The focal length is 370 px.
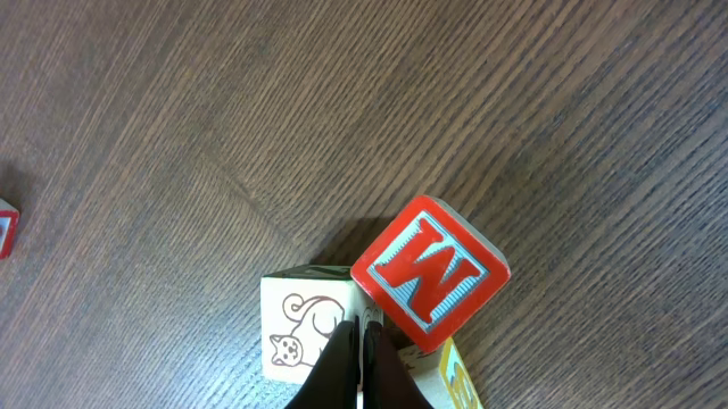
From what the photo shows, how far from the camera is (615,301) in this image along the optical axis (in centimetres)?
10.5

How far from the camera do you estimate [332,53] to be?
0.14 metres

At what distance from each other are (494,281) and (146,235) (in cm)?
15.0

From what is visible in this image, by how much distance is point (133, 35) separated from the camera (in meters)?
0.17

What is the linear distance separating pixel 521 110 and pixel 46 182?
0.741ft

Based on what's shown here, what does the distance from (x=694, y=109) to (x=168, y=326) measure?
20.2 cm

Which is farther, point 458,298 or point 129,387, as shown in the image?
point 129,387

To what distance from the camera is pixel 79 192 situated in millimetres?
180

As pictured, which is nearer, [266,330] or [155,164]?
[266,330]

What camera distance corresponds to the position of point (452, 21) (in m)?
0.12

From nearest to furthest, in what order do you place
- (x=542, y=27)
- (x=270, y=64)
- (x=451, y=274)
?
(x=451, y=274) < (x=542, y=27) < (x=270, y=64)

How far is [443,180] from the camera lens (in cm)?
12.2

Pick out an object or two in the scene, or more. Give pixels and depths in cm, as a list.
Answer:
- cat-picture block (298,331): 10.5 cm
- yellow-edged block (455,381): 10.1 cm
- red-lettered block (431,273): 9.3 cm

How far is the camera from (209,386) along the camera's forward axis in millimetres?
152

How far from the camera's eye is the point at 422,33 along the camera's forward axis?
125 millimetres

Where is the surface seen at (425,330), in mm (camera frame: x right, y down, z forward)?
(17, 32, 93)

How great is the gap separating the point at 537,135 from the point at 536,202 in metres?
0.02

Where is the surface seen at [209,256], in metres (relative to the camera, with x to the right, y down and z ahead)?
(-0.063, 0.022, 0.153)
